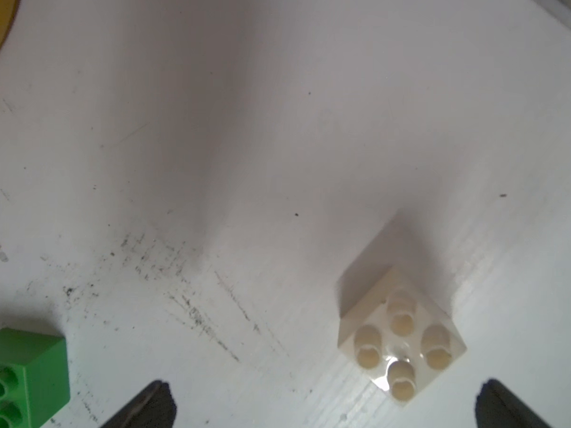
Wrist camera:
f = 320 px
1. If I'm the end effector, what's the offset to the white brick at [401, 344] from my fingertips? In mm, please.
25 right, 3 up and 16 forward
